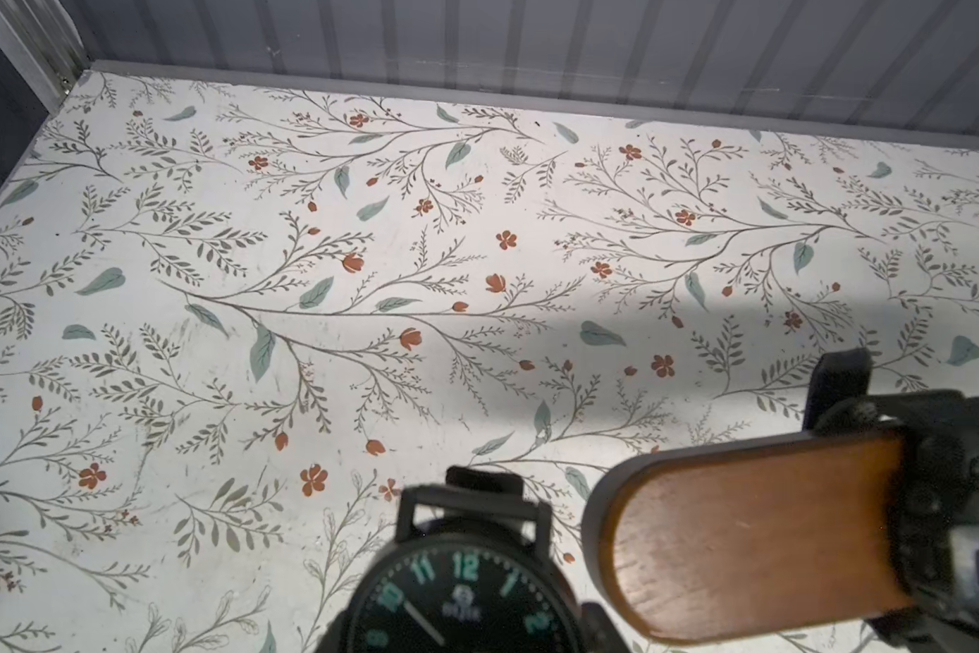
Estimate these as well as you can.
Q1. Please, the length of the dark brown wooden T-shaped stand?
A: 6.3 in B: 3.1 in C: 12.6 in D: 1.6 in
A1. B

